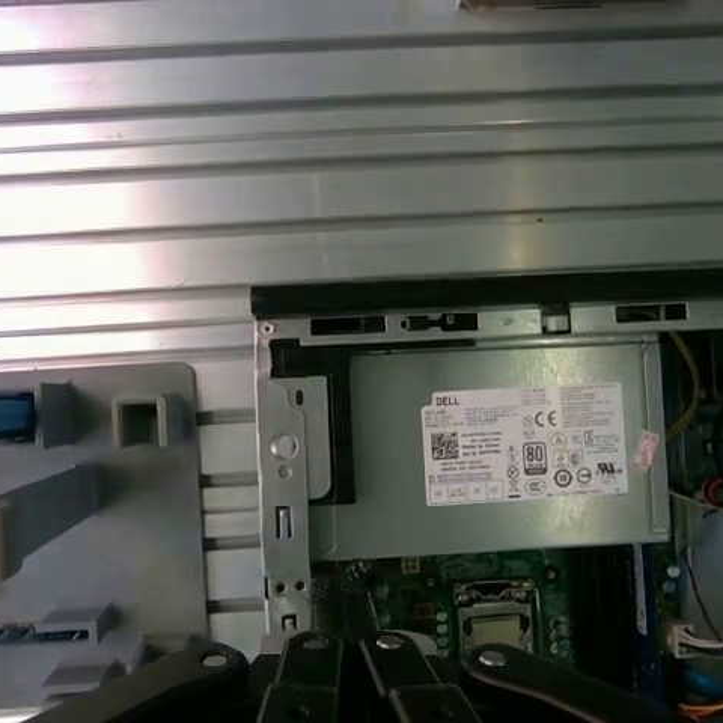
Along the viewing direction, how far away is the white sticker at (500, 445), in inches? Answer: Roughly 8.8in
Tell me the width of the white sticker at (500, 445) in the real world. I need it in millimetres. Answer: Roughly 41mm
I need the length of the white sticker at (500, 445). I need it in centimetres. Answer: Roughly 7.7cm
